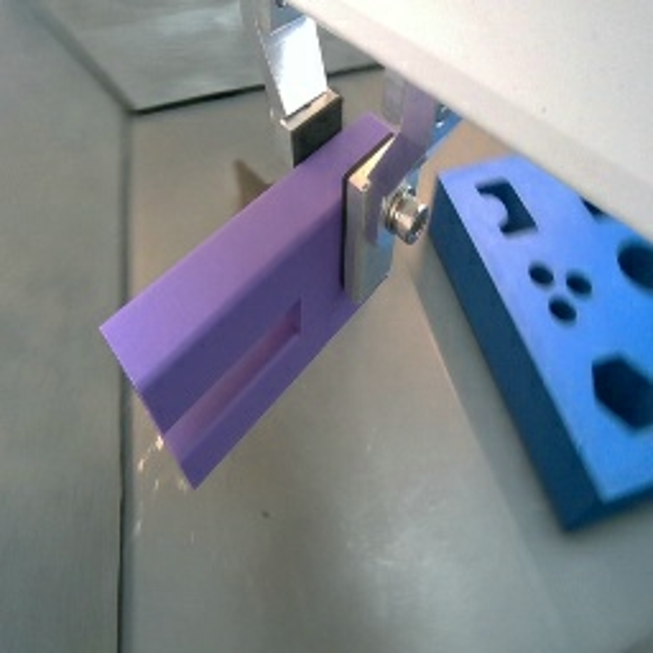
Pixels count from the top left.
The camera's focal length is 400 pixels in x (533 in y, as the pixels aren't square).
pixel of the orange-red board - not in frame
